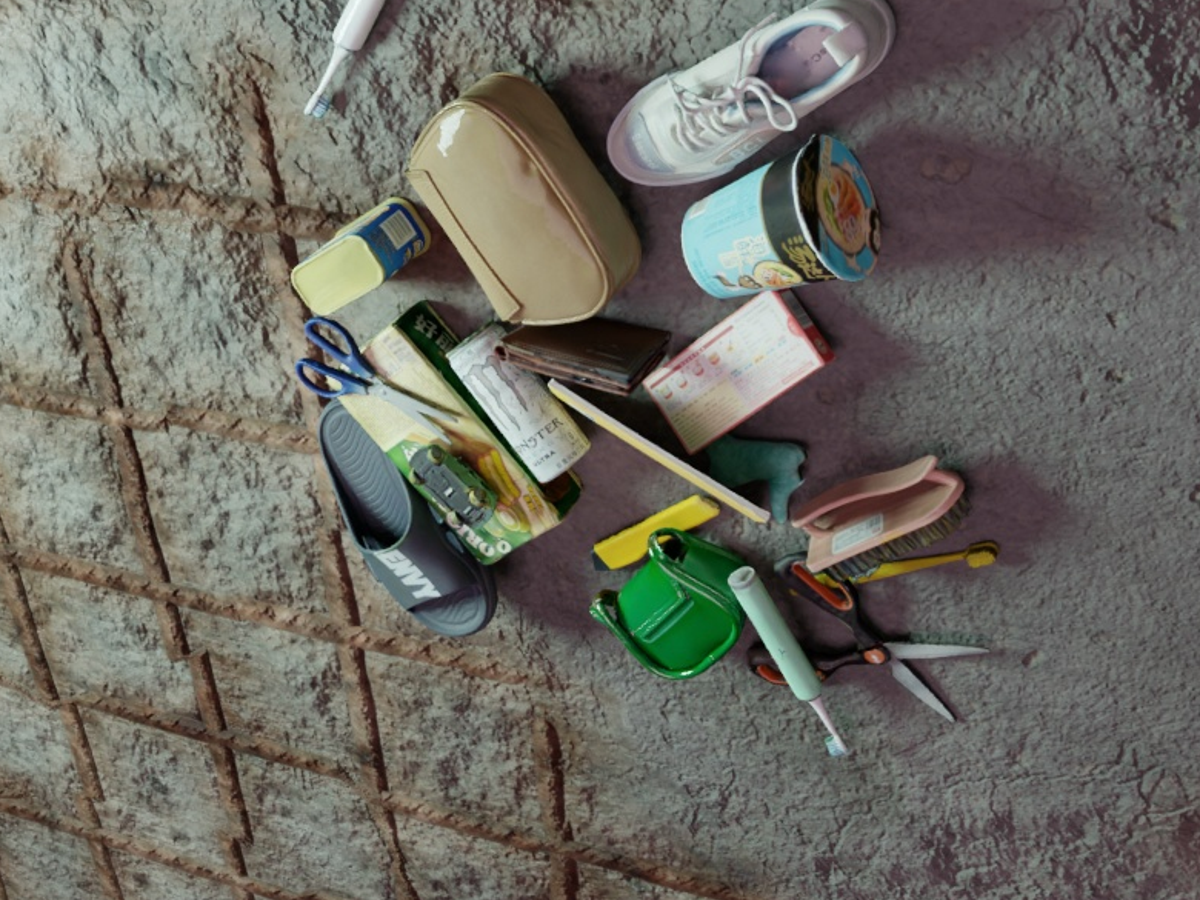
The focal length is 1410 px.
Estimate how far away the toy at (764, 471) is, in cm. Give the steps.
Edge pixels: (703, 456), (806, 456)
Real size ~ 8.8 cm
Size in pixels = 806 - 703 = 103 px
Depth = focal length * real size / size in pixels = 1410 * 8.8 / 103 = 120.5 cm
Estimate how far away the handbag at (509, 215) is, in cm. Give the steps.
Edge pixels: (455, 99), (597, 314)
Real size ~ 21.0 cm
Size in pixels = sqrt((597 - 455)**2 + (314 - 99)**2) = 258 px
Depth = focal length * real size / size in pixels = 1410 * 21.0 / 258 = 114.8 cm
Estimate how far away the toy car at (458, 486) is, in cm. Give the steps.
Edge pixels: (414, 452), (489, 518)
Real size ~ 9.0 cm
Size in pixels = sqrt((489 - 414)**2 + (518 - 452)**2) = 100 px
Depth = focal length * real size / size in pixels = 1410 * 9.0 / 100 = 126.9 cm
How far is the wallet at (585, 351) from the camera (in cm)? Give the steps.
Edge pixels: (506, 334), (658, 365)
Real size ~ 13.0 cm
Size in pixels = sqrt((658 - 506)**2 + (365 - 334)**2) = 155 px
Depth = focal length * real size / size in pixels = 1410 * 13.0 / 155 = 118.3 cm
